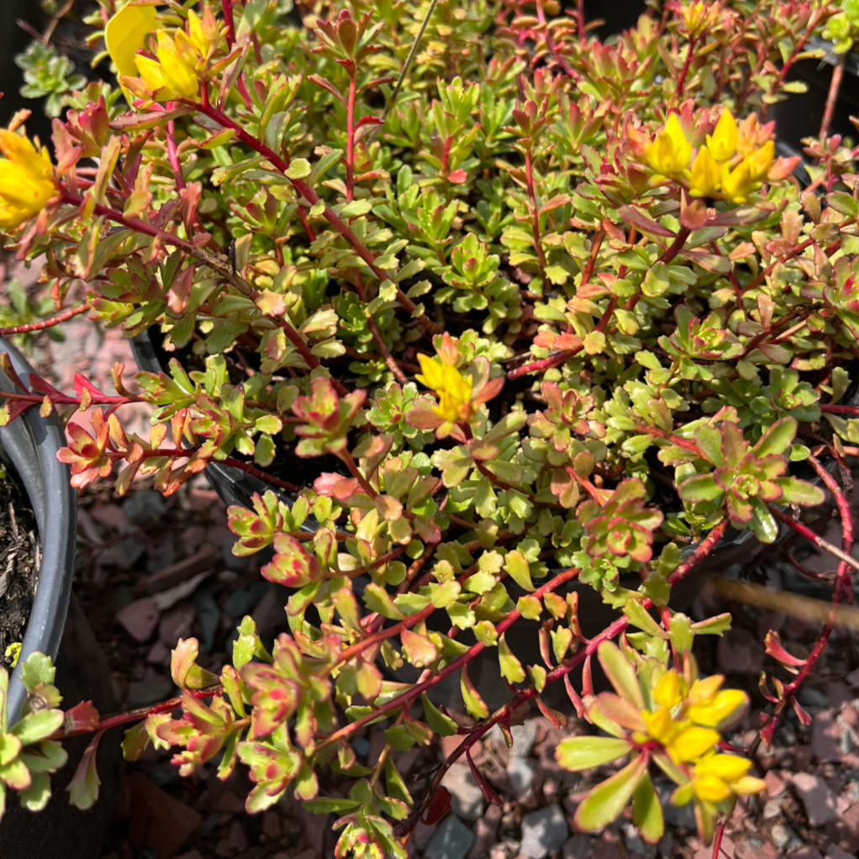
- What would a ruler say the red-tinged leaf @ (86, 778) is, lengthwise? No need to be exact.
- About 0.02m
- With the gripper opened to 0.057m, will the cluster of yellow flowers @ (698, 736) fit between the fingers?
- Yes
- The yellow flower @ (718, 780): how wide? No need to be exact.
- About 0.01m
